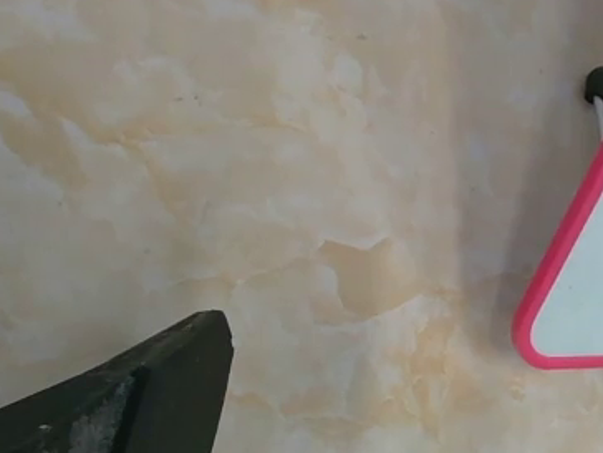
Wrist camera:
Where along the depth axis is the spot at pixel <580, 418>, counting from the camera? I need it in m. 0.287
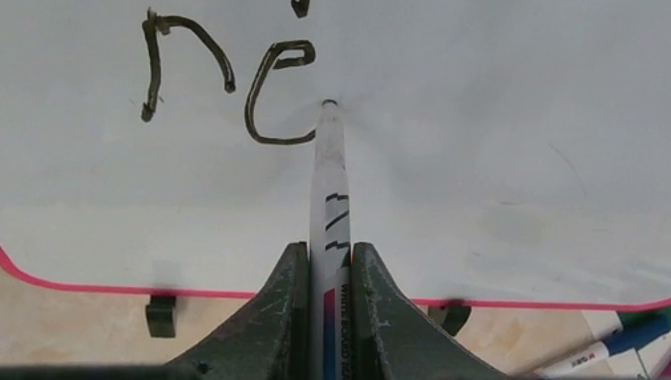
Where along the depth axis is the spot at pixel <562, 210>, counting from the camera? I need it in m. 0.230
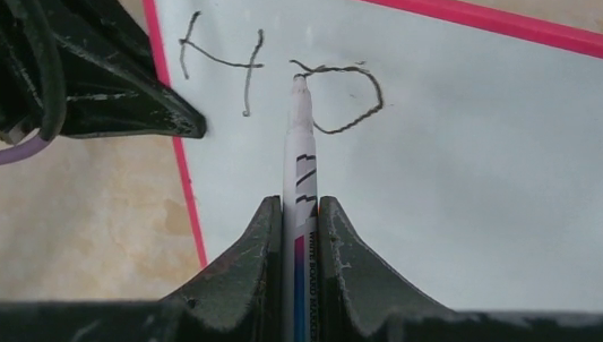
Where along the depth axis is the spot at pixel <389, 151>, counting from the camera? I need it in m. 0.212
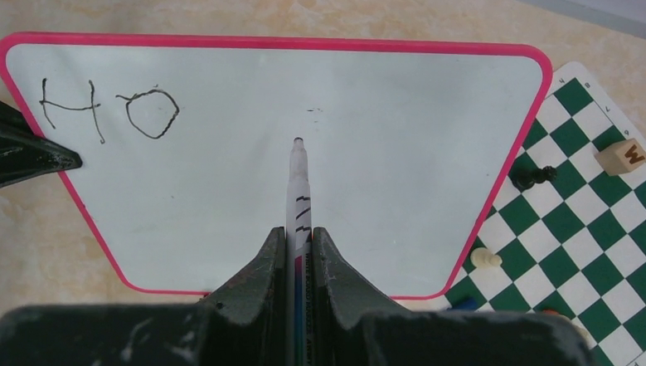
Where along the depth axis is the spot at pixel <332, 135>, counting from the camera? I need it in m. 0.263
